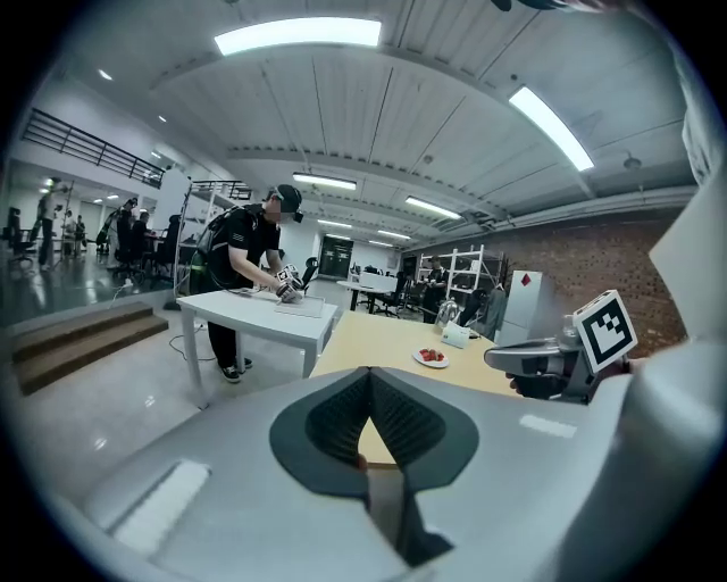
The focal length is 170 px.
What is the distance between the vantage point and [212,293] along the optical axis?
852 mm

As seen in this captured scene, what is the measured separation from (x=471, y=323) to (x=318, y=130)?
14.390 ft

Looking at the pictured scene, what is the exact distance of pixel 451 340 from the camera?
2.708 feet

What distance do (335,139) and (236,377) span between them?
3.11m

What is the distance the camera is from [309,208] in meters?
4.83

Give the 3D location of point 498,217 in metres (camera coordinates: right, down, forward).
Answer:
(2.741, -1.444, 2.902)

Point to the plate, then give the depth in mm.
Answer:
(429, 359), 613 mm

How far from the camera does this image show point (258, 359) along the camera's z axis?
1.50 metres

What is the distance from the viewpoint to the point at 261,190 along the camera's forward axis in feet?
12.07

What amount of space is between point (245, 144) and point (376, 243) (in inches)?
168.21

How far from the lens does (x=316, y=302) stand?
111.8 centimetres

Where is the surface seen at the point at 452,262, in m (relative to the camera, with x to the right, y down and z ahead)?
(2.160, -0.628, 3.988)

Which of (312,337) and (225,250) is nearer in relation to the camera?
(312,337)

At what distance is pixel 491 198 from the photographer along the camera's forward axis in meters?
2.66

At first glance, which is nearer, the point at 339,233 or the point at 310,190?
the point at 310,190

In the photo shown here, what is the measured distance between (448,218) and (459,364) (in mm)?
4438

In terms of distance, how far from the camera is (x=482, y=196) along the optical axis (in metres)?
2.70

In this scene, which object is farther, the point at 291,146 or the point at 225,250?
the point at 291,146
